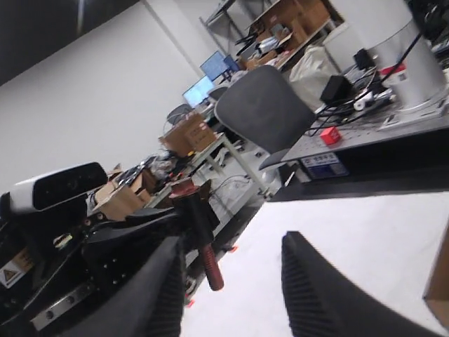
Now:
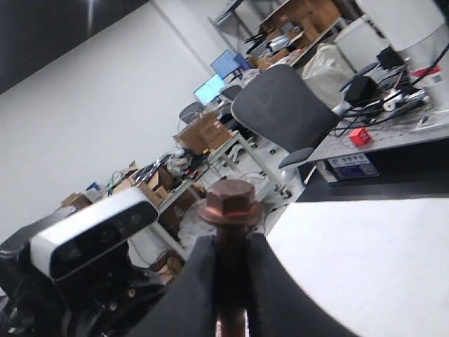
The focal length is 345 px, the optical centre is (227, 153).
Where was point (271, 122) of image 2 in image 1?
[254, 123]
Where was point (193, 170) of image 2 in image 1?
[177, 173]
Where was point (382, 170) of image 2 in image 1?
[351, 169]
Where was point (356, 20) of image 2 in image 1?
[344, 22]
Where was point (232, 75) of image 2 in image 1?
[221, 77]
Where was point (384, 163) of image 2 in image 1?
[353, 163]
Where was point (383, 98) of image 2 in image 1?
[355, 98]
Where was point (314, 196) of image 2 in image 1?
[287, 195]
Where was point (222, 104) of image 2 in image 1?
[211, 107]
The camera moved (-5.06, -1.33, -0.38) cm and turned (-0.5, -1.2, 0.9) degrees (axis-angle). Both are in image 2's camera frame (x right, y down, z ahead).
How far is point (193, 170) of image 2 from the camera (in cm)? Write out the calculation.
Same point in image 1: (177, 173)
Lens distortion: small
With the camera's turn undone = (177, 173) rotated by (0.5, 1.2, -0.9) degrees = (185, 171)
Shift in x = 185 - 193 = -8 px, too small to triangulate
Depth: about 251.1 cm
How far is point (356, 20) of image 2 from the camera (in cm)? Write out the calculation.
Same point in image 1: (344, 22)
Lens distortion: small
With the camera's turn undone = (344, 22) rotated by (0.5, 1.2, -0.9) degrees = (350, 16)
Shift in x = 350 - 356 = -6 px, too small to triangulate
Depth: about 324.4 cm
